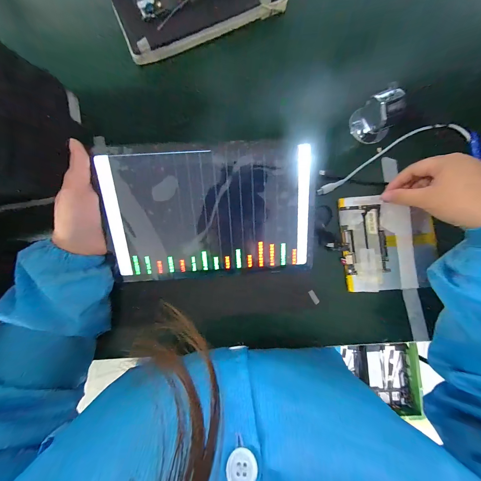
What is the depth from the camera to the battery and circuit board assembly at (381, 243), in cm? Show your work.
Opposite edges: (341, 243), (436, 243)
Physical size across the view ~ 12.9 cm
Size in the image = 436 - 341 = 95 px
Focal length ~ 210 px
Distance from the camera = focal length * physical size / size in the image = 210 * 12.9 / 95 = 28.5 cm
